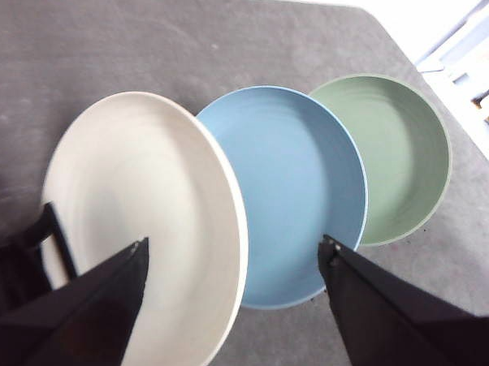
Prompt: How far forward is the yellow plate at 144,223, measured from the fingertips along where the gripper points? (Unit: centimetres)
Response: 14.2

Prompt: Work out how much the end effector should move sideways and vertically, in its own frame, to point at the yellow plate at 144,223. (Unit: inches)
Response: left 2.8 / down 2.6

